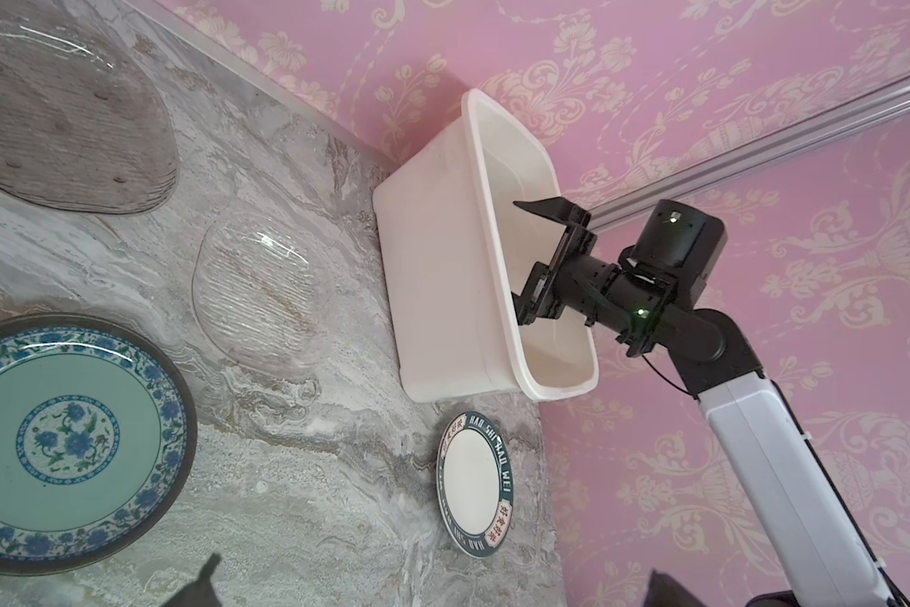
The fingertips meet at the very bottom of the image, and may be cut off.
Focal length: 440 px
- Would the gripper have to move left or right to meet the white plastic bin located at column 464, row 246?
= right
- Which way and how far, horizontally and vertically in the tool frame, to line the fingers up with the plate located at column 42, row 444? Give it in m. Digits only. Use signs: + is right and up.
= [-0.243, -0.087]
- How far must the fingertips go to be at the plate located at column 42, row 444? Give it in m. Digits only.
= 0.306
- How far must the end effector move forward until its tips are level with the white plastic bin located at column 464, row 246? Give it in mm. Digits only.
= 405
